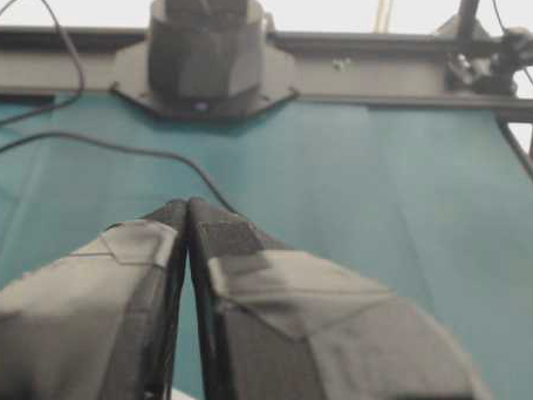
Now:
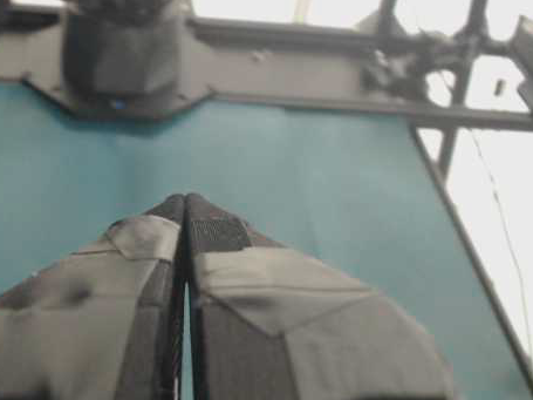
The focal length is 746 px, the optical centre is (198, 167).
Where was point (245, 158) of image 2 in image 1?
[330, 152]
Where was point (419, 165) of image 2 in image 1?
[510, 155]
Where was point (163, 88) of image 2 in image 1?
[247, 91]
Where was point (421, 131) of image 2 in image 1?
[511, 125]
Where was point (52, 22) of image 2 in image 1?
[140, 40]
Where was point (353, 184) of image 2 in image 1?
[442, 173]
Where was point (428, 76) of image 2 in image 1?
[514, 75]
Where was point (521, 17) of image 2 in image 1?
out of view
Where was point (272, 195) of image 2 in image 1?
[359, 184]
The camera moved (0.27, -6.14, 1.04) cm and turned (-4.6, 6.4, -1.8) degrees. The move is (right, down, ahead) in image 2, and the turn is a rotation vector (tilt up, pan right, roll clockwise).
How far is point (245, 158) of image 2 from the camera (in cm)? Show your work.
In image 1: (330, 152)
Lens distortion: small
With the camera's turn undone = (330, 152) rotated by (4.6, -6.4, 1.8) degrees = (247, 95)
Disparity in y = 95 − 158 = -63 px
Pixels from centre = 95 − 167 = -72 px
Depth = (focal length × move down − pixels from centre × move ahead) / disparity = (746 × (-6.14) − (-72) × 1.04) / (-63) = (-4580.44 − (-74.88)) / (-63) = -4505.56 / (-63) = 71.5 cm
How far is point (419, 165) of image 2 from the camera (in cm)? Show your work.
In image 1: (510, 155)
Lens distortion: small
With the camera's turn undone = (510, 155) rotated by (4.6, -6.4, 1.8) degrees = (418, 105)
Disparity in y = 105 − 165 = -60 px
Pixels from centre = 105 − 167 = -62 px
Depth = (focal length × move down − pixels from centre × move ahead) / disparity = (746 × (-6.14) − (-62) × 1.04) / (-60) = (-4580.44 − (-64.48)) / (-60) = -4515.96 / (-60) = 75.3 cm
